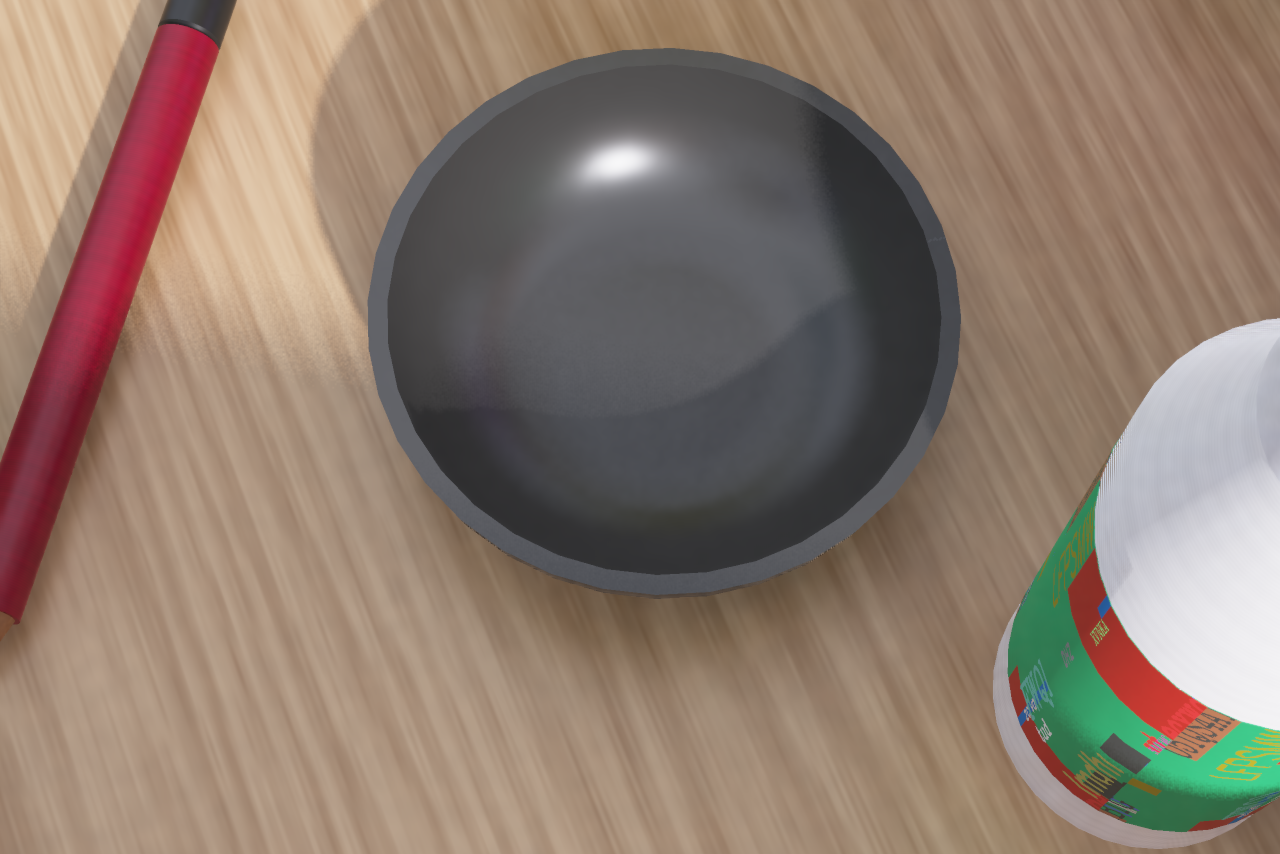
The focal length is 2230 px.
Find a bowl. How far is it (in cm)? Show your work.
Position in the image: (664, 322)
Edge pixels: (471, 113), (857, 529)
Apparent size = √((857 - 471)² + (529 - 113)²) = 567 px
Actual size ≈ 8.9 cm
Distance from the camera = focal length · actual size / apparent size = 2230 · 8.9 / 567 = 35.0 cm
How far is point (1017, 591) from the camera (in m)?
0.350
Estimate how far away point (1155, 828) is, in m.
0.321
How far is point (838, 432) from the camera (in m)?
0.352
